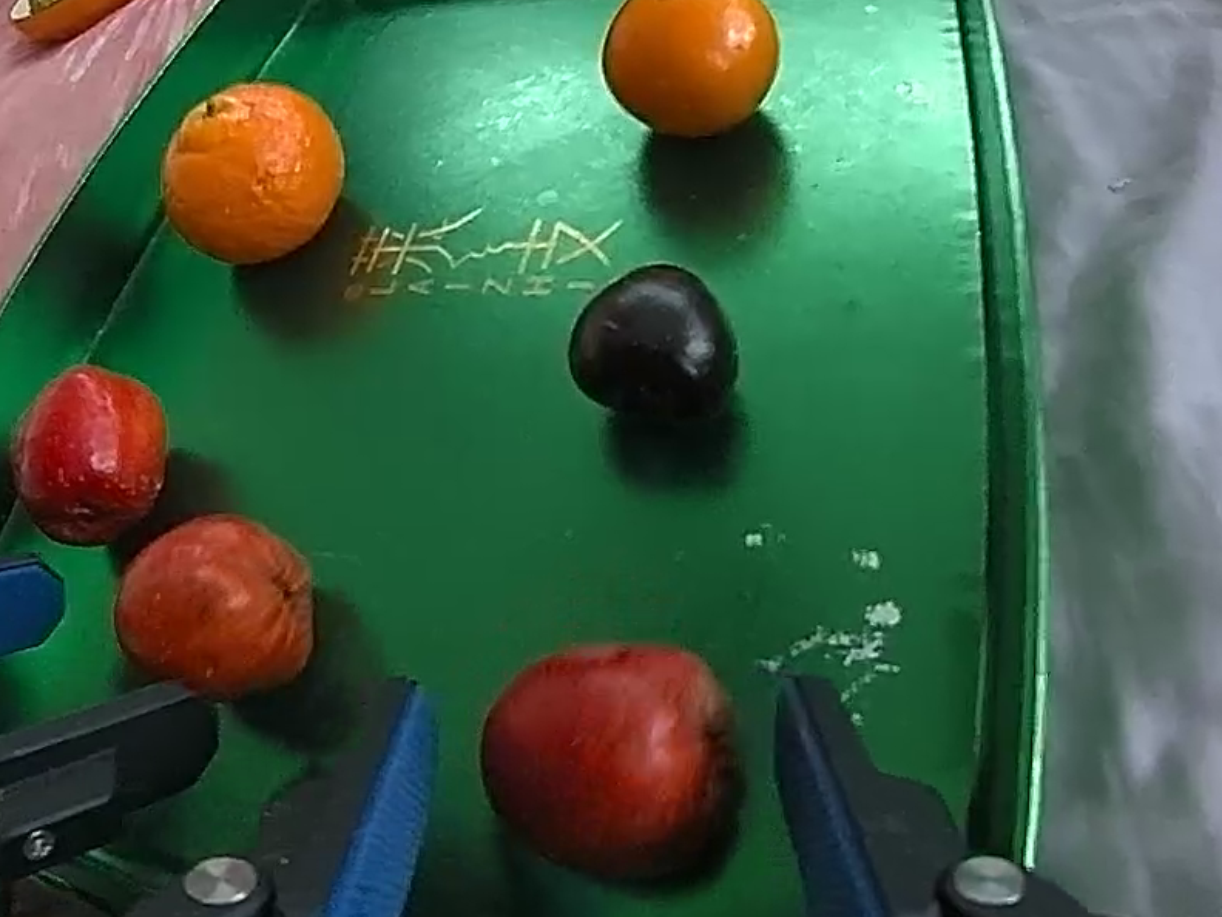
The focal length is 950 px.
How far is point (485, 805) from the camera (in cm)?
13.9
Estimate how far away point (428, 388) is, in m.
0.19
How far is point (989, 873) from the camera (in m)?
0.08
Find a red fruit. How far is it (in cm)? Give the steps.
Pixel: (610, 744)
Edge pixels: (482, 762), (735, 762)
Size in the image = 735 − 482 = 253 px
Physical size ≈ 3.4 cm
Depth = focal length × physical size ÷ size in the image = 950 × 3.4 ÷ 253 = 12.8 cm
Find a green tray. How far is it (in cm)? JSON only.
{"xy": [378, 397], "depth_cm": 18.9}
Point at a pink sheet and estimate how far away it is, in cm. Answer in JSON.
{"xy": [10, 118], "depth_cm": 33.1}
